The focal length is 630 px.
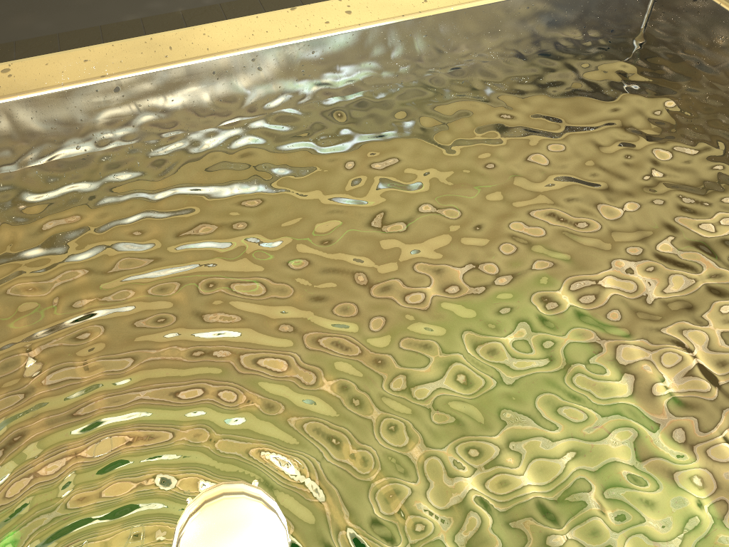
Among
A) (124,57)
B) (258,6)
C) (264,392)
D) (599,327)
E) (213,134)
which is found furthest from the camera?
(258,6)

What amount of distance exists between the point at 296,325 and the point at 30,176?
48 centimetres

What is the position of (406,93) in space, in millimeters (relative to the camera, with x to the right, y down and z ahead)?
(68, -277, 1027)

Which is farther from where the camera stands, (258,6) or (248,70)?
(258,6)

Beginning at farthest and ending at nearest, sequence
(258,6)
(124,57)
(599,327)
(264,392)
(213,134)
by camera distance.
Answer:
(258,6) > (213,134) > (124,57) > (599,327) > (264,392)

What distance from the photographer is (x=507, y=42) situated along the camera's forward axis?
3.51 feet

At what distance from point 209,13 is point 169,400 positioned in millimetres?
2167

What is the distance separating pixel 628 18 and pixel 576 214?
0.50 m

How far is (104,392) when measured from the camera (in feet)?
2.22

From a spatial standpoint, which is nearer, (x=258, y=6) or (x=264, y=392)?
(x=264, y=392)

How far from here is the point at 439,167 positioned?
914 mm

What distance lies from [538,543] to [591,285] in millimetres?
321

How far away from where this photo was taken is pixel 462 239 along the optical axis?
820 mm

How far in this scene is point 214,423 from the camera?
2.14 ft

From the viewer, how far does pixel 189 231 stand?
835 millimetres

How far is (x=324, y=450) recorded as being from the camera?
0.64 meters

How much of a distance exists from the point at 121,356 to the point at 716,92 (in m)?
0.98

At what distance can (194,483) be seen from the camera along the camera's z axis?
2.02 feet

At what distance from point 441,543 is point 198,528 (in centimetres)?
37

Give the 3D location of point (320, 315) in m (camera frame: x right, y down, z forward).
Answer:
(-0.05, 0.06, 0.74)

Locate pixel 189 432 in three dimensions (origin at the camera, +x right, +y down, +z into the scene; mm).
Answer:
(-179, 173, 648)

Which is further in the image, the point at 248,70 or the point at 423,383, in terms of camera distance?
the point at 248,70

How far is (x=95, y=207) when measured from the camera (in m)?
0.86
